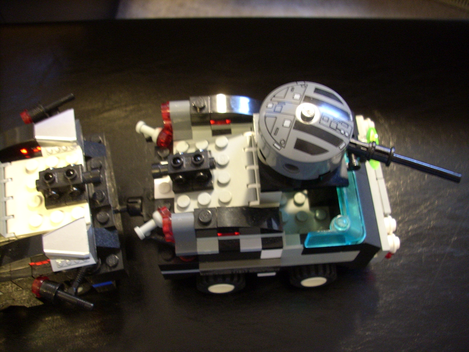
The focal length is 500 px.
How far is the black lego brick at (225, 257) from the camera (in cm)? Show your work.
Edges: (198, 257), (260, 254)
True span ≈ 2.4 cm
Span in pixels = √((260 - 198)² + (257 - 254)²) = 62 px
Depth = focal length · true span / span in pixels = 500 · 2.4 / 62 = 19.4 cm
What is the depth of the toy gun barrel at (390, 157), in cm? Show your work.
Edges: (347, 146), (461, 175)
True span ≈ 4.0 cm
Span in pixels = √((461 - 347)² + (175 - 146)²) = 118 px
Depth = focal length · true span / span in pixels = 500 · 4.0 / 118 = 16.9 cm
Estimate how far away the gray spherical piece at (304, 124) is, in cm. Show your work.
Edges: (303, 81), (303, 180)
True span ≈ 3.4 cm
Span in pixels = 180 - 81 = 99 px
Depth = focal length · true span / span in pixels = 500 · 3.4 / 99 = 17.2 cm
